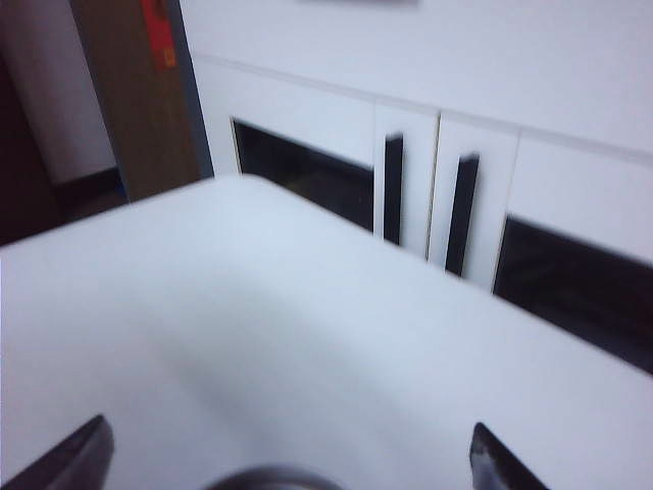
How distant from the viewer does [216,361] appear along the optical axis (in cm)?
31.0

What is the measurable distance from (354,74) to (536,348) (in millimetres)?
283

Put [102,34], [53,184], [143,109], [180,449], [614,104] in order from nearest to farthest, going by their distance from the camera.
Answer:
[180,449] → [614,104] → [102,34] → [143,109] → [53,184]

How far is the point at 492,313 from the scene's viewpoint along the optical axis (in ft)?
1.13

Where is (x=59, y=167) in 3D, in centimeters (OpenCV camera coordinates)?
(-121.3, -33.6, 207.6)

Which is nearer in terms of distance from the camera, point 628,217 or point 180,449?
point 180,449

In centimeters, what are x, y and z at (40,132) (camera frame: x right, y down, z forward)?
(-123.0, -46.9, 196.3)

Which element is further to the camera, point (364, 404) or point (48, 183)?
point (48, 183)

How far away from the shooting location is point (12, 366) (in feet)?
1.02

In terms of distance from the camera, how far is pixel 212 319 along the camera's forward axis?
0.35 metres

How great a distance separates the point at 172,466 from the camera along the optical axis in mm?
247

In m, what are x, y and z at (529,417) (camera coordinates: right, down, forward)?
(0.113, 0.100, 0.269)

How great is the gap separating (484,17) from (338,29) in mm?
146

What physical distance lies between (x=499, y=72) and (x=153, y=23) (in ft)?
5.96

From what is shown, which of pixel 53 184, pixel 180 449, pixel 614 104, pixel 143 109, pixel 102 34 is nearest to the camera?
pixel 180 449

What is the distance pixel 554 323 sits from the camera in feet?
1.27

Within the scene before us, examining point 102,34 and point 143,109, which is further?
point 143,109

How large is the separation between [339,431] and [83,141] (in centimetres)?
223.9

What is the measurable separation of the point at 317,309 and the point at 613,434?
0.20m

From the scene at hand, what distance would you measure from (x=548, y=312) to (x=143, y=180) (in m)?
1.85

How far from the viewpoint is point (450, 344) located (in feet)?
1.04

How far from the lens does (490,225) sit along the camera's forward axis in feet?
1.29

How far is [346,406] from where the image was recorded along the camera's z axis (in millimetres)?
277
